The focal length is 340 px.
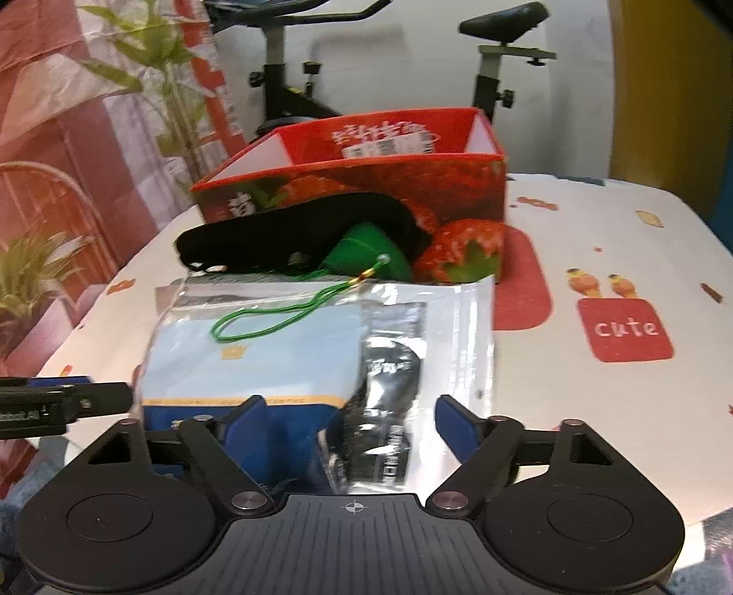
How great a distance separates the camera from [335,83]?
3.234 feet

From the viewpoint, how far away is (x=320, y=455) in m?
0.166

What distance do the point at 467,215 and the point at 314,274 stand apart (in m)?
0.136

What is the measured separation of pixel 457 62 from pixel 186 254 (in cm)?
106.0

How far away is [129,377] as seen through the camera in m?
0.309

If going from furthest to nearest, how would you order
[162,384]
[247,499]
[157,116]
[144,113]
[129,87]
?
[157,116] > [144,113] > [129,87] > [162,384] > [247,499]

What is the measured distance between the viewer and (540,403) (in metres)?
0.210

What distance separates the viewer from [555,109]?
79.1cm

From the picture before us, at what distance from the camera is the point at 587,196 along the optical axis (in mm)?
404

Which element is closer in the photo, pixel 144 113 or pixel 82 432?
pixel 82 432

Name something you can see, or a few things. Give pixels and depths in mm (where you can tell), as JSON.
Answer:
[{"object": "red box", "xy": [367, 183], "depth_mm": 266}, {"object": "clear bag", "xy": [321, 362]}]

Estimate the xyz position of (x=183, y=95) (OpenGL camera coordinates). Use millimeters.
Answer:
(-374, 494, -565)

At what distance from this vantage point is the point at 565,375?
220mm

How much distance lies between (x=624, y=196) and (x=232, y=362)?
588 millimetres

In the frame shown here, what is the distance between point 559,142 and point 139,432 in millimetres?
1184

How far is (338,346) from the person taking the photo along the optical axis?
20.6cm

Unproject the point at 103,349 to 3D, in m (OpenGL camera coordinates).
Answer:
(-0.322, -0.039, -0.355)

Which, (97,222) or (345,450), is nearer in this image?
(345,450)
